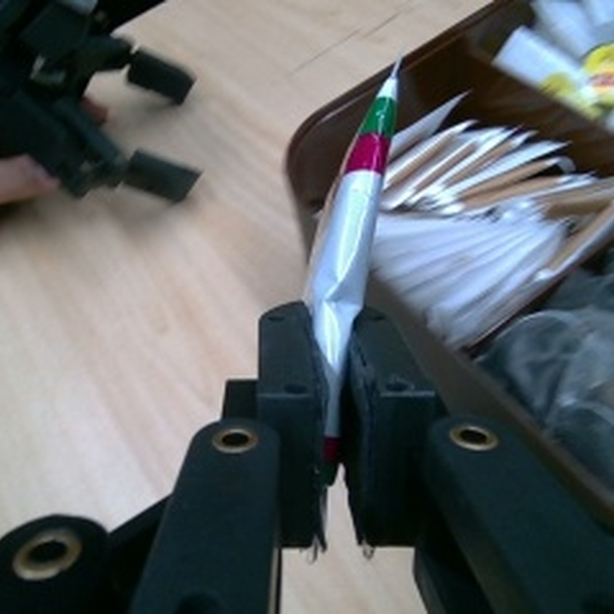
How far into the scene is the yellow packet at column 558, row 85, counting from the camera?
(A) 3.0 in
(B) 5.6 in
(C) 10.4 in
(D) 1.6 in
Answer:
C
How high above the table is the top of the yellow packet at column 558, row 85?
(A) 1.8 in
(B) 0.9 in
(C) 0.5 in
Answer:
A
